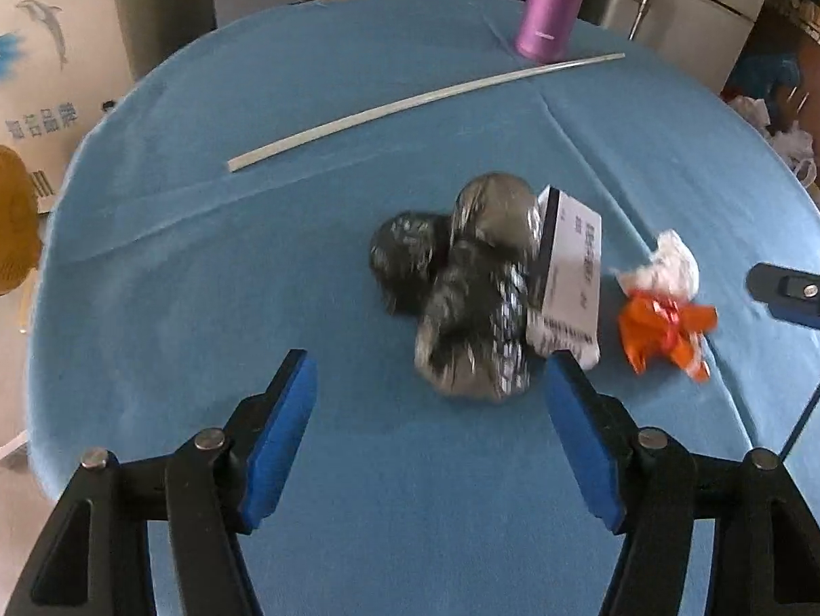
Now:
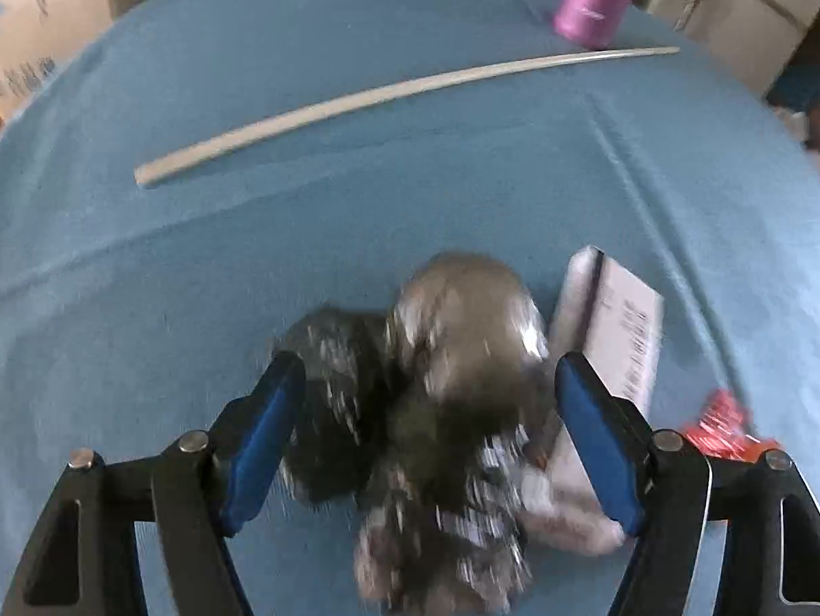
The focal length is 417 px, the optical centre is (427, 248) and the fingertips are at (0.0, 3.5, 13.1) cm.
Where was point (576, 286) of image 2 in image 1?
[542, 208]
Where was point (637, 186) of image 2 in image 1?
[586, 154]
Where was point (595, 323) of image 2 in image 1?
[556, 228]
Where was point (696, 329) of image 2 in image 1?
[634, 239]
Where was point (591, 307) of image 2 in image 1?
[554, 219]
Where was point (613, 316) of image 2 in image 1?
[567, 224]
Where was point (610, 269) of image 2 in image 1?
[563, 198]
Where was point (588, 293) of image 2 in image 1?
[550, 212]
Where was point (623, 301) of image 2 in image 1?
[574, 216]
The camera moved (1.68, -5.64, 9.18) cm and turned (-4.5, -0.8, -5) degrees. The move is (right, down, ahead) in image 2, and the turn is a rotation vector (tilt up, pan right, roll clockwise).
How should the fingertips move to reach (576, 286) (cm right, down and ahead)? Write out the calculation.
Same point in image 1: (542, 208)
Lens distortion: small
Without the rotation = (542, 208) rotated by (4.5, 0.8, 5) degrees = (554, 185)
Disparity in y = 185 - 286 = -101 px
Pixels from centre = 185 - 248 = -63 px
Depth = (focal length * move down - pixels from centre * move ahead) / disparity = (417 * (-5.64) - (-63) * 9.18) / (-101) = (-2351.88 - (-578.34)) / (-101) = -1773.54 / (-101) = 17.6 cm
Right of the camera: about 6.6 cm
Down from the camera: about 1.7 cm
From the fingertips = (right, down, depth) - fingertips = (6.6, 1.7, 17.6) - (0.0, 3.5, 13.1) = (6.6, -1.8, 4.5) cm
Between the fingers? no
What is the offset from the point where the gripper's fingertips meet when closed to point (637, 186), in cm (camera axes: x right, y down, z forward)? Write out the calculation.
Same point in image 1: (586, 154)
Lens distortion: noticeable, but triangulation still works here
Without the rotation = (586, 154) rotated by (4.5, 0.8, 5) degrees = (605, 133)
Disparity in y = 133 - 186 = -53 px
Pixels from centre = 133 - 248 = -115 px
Depth = (focal length * move down - pixels from centre * move ahead) / disparity = (417 * (-5.64) - (-115) * 9.18) / (-53) = (-2351.88 - (-1055.7)) / (-53) = -1296.18 / (-53) = 24.5 cm
Right of the camera: about 13.7 cm
Down from the camera: about -4.0 cm
From the fingertips = (right, down, depth) - fingertips = (13.7, -4.0, 24.5) - (0.0, 3.5, 13.1) = (13.7, -7.5, 11.4) cm
Between the fingers? no
